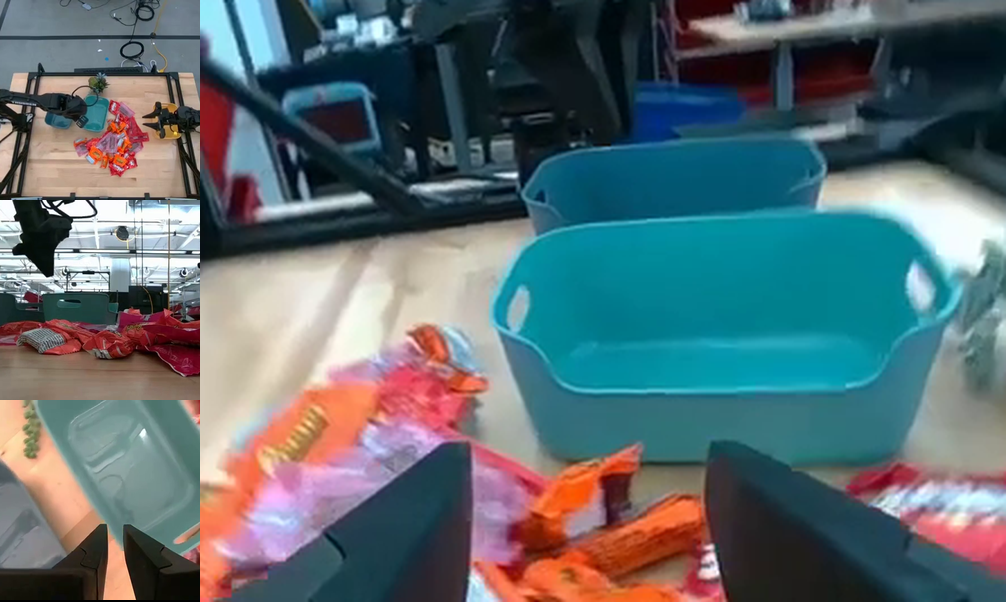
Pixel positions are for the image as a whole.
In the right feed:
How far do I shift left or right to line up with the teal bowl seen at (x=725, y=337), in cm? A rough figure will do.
11 to the right

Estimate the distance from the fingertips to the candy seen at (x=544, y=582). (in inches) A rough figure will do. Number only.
7

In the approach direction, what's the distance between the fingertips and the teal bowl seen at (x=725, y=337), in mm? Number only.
322

